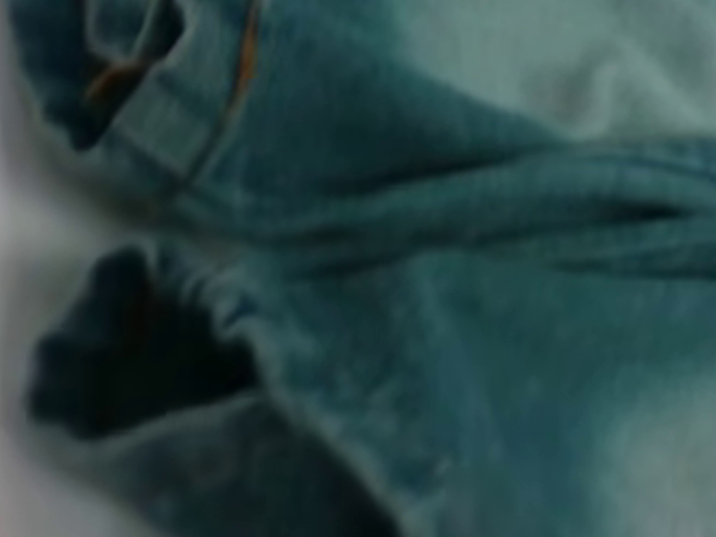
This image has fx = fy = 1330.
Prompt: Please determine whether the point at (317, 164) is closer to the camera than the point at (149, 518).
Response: No

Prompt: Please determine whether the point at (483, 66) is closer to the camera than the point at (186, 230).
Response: No

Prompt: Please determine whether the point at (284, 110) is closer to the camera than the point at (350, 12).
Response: Yes

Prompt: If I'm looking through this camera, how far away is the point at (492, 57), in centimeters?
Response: The distance from the camera to the point at (492, 57) is 31.1 cm.

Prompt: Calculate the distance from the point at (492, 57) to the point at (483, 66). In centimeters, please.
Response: Straight-line distance, the point at (492, 57) to the point at (483, 66): 0.5 cm.

